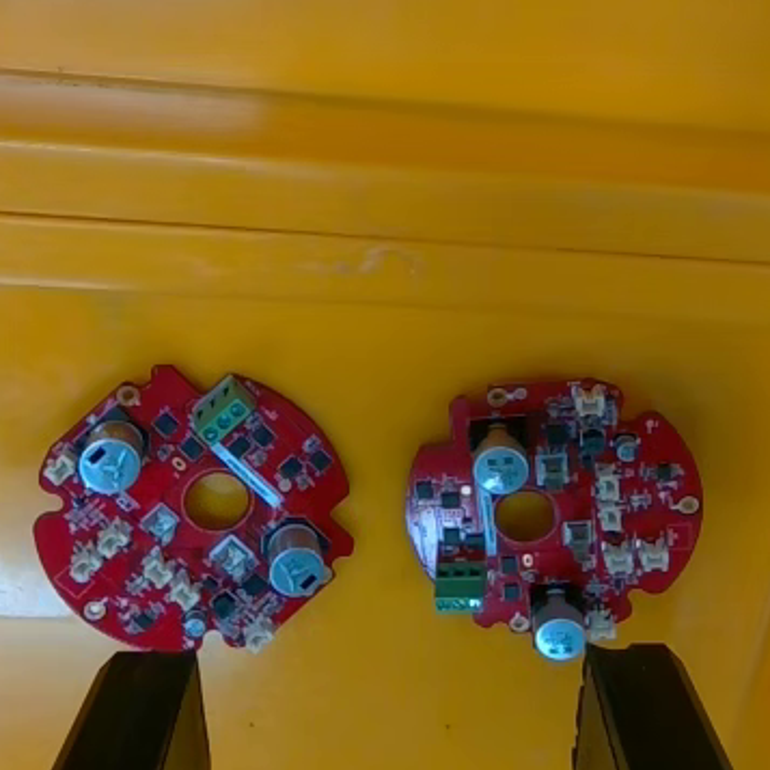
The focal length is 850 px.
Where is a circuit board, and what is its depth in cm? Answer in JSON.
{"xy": [126, 542], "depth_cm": 25.1}
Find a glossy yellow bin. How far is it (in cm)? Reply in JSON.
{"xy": [365, 20], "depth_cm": 22.2}
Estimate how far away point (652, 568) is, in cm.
26.2
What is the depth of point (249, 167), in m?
0.169
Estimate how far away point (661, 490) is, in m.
0.258
